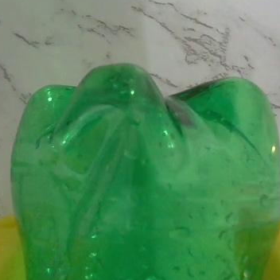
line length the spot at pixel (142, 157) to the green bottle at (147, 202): 10 millimetres
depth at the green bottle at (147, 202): 65 millimetres
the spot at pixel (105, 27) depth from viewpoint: 109 millimetres
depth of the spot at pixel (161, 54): 112 millimetres
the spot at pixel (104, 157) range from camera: 68 millimetres
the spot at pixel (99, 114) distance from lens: 73 millimetres
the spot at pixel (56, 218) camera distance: 67 millimetres
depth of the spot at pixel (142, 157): 68 millimetres
